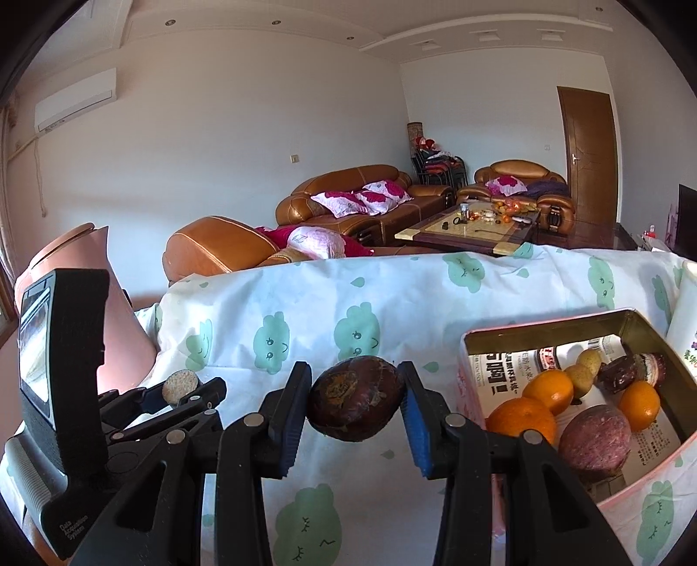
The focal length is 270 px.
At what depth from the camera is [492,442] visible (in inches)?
2.60

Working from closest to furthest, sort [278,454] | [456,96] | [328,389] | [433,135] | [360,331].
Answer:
[278,454], [328,389], [360,331], [456,96], [433,135]

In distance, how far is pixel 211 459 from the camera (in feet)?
0.199

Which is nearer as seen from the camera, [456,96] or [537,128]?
[537,128]

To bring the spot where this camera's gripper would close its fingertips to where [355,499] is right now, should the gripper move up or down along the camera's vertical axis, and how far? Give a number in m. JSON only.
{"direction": "down", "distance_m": 0.085}

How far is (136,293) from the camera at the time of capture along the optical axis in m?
1.686

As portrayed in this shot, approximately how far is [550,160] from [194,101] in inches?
176.72

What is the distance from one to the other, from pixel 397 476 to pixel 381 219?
91.75 inches

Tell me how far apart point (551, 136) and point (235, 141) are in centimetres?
414.3

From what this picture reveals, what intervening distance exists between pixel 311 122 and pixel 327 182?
807mm

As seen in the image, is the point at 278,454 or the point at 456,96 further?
the point at 456,96

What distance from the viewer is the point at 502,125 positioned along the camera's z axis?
293.2 centimetres

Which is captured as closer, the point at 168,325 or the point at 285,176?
the point at 168,325

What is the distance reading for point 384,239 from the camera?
89.84 inches

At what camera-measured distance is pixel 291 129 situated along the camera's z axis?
7.898ft

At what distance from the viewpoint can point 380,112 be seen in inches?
129.54

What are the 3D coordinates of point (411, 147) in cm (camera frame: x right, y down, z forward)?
(102.0, -258.8, 393.1)

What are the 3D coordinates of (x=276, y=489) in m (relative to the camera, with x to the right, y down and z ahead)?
(-0.050, 0.128, 0.142)

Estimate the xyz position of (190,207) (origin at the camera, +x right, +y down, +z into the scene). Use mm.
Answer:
(-1382, -793, 1895)

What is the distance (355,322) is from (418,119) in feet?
15.699

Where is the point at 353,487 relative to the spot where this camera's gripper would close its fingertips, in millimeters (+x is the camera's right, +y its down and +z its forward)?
(0, 81, 9)

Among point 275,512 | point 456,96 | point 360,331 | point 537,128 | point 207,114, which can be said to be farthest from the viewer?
point 456,96

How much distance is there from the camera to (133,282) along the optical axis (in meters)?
1.650

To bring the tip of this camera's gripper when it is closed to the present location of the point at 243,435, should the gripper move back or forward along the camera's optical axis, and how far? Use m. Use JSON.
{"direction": "back", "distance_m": 0.064}

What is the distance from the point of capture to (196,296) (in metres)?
0.301

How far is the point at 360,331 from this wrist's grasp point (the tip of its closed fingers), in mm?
121

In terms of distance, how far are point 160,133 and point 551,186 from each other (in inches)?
167.58
